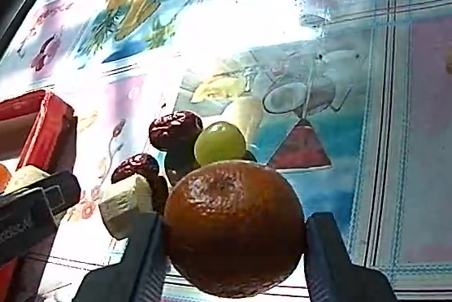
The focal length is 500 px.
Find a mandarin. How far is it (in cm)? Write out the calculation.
Position in the image: (234, 228)
Endpoints: (164, 233), (305, 225)
Apparent size = sqrt((305 - 164)^2 + (233 - 225)^2) = 141 px
True size: about 3.3 cm
Depth = focal length * true size / apparent size = 500 * 3.3 / 141 = 11.7 cm
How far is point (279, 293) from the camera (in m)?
0.20
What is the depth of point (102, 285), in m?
0.09
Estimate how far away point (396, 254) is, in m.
0.18
